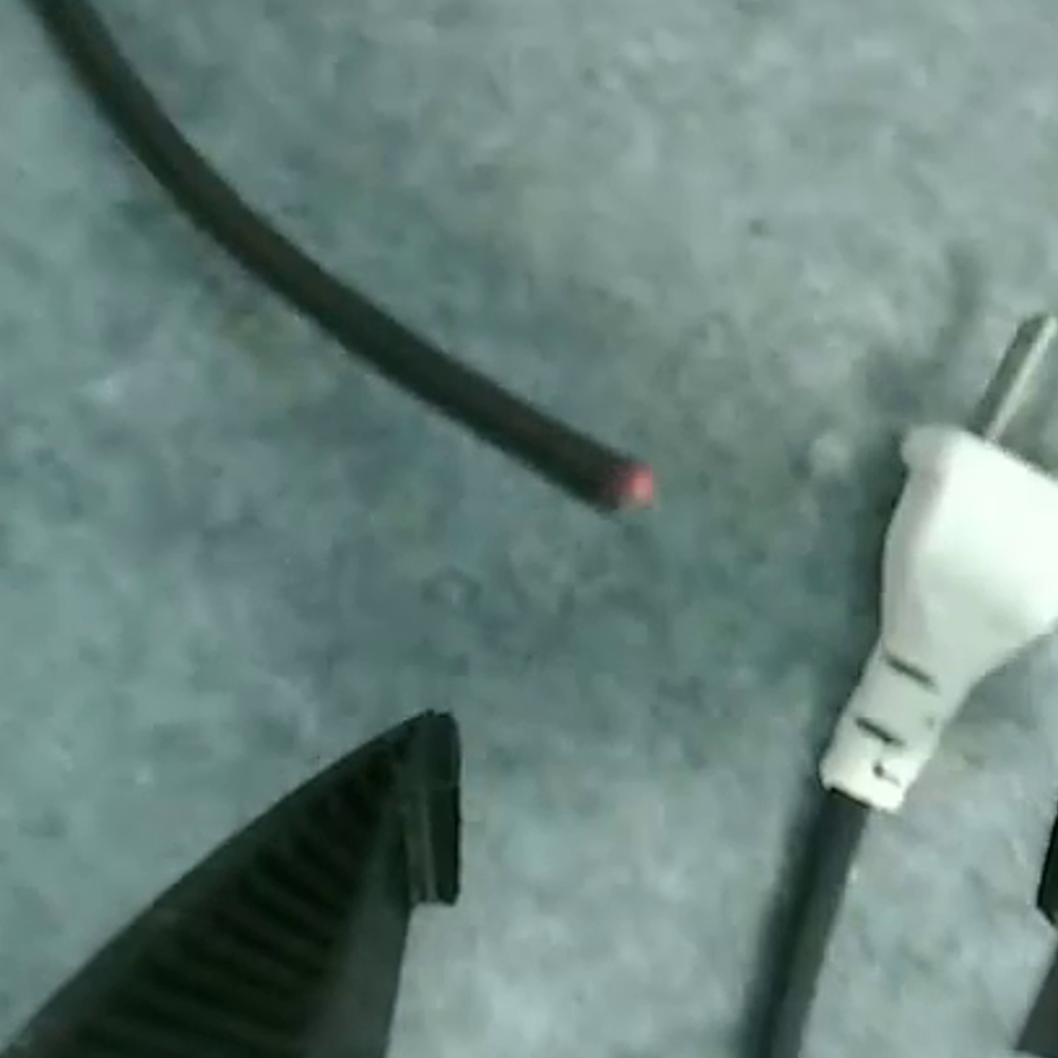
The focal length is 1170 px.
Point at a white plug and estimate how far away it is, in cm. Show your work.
Pixel: (999, 541)
Edges: (900, 500), (1046, 633)
Span in pixels = sqrt((1046 - 900)^2 + (633 - 500)^2) = 197 px
Physical span ≈ 2.1 cm
Depth = focal length * physical span / span in pixels = 1170 * 2.1 / 197 = 12.5 cm
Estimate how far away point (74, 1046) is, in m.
0.081
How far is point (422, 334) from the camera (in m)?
0.124
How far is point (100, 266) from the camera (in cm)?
12.1
